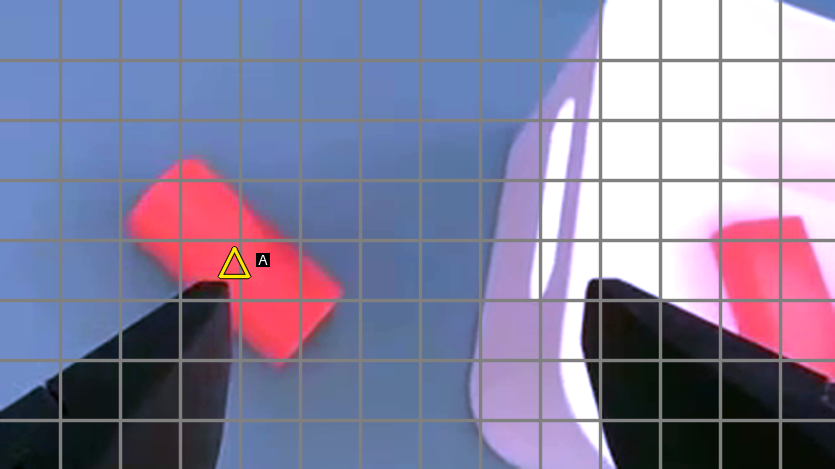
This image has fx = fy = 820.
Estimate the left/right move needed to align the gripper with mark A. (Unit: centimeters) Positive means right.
-4.2
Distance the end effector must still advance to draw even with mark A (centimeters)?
10.9
